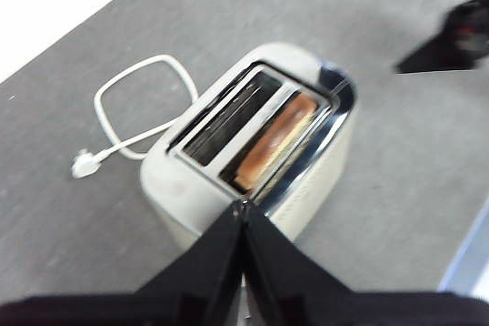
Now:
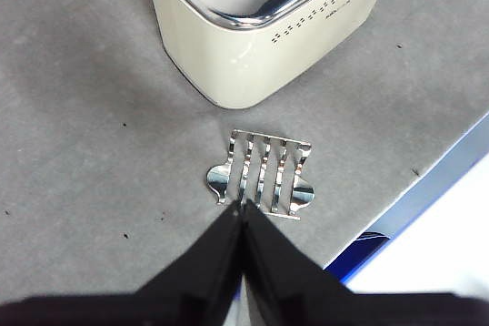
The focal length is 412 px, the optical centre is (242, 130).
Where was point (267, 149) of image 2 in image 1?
hidden
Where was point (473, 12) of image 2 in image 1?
[431, 140]
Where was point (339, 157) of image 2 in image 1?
hidden
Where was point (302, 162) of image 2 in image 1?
hidden
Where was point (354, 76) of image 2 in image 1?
[344, 224]
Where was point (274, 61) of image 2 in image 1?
hidden
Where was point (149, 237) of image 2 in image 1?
out of view
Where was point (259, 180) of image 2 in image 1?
out of view
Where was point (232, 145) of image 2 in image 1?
hidden
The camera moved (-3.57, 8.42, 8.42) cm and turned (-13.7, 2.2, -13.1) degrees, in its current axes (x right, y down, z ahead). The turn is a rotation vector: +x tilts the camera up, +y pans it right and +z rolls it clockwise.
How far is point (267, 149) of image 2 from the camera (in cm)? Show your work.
Same point in image 1: hidden, so can't triangulate
Depth by eye ≈ 46.3 cm
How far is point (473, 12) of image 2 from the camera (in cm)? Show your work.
Same point in image 1: (431, 140)
Lens distortion: small
With the camera's turn undone = (431, 140) rotated by (13.7, -2.2, 13.1) degrees = (418, 83)
Shift in y = 83 − 12 = 71 px
Pixels from centre = 83 − 130 = -47 px
Depth = (focal length × move down − pixels from centre × move ahead) ÷ shift = (412 × 8.42 − (-47) × 8.42) ÷ 71 = (3469.04 − (-395.74)) ÷ 71 = 3864.78 ÷ 71 = 54.4 cm
